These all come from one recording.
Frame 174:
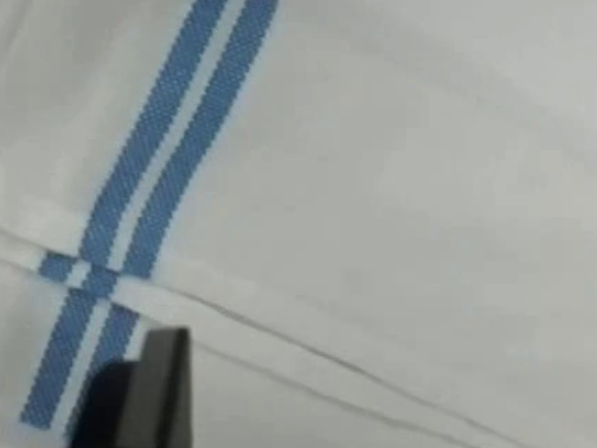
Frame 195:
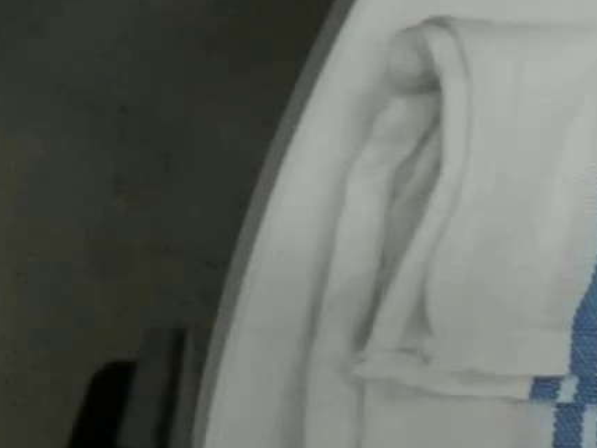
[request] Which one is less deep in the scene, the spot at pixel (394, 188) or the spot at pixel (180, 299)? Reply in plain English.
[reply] Of the spot at pixel (394, 188) and the spot at pixel (180, 299), the one in front from the camera's view is the spot at pixel (394, 188).
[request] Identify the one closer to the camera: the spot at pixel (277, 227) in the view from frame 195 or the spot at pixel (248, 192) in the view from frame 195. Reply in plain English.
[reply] For the spot at pixel (277, 227) in the view from frame 195 versus the spot at pixel (248, 192) in the view from frame 195, closer to the camera is the spot at pixel (277, 227) in the view from frame 195.
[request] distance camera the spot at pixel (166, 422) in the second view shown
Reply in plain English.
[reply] Relative to the camera, the spot at pixel (166, 422) in the second view shown sits at a depth of 128 mm.
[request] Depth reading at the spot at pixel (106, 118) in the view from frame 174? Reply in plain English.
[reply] The spot at pixel (106, 118) in the view from frame 174 lies at roughly 320 mm from the camera.
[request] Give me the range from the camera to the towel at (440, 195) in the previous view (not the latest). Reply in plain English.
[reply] Looking through the camera, the towel at (440, 195) in the previous view (not the latest) is about 350 mm away.
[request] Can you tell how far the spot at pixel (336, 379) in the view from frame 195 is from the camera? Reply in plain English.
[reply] The z-distance from the camera to the spot at pixel (336, 379) in the view from frame 195 is 301 mm.
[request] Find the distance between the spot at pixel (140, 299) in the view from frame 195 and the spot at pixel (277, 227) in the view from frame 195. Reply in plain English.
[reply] Measured point to point, the spot at pixel (140, 299) in the view from frame 195 and the spot at pixel (277, 227) in the view from frame 195 are 750 mm apart.
